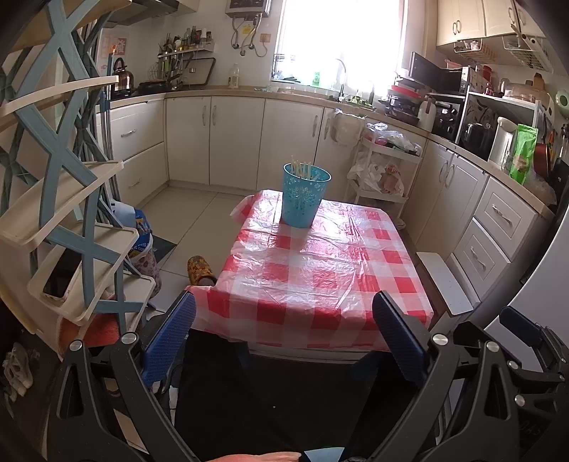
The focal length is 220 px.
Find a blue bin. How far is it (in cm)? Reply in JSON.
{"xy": [303, 194], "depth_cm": 57.7}
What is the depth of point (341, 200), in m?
1.547
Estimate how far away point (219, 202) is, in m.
1.532
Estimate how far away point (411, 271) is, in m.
0.536
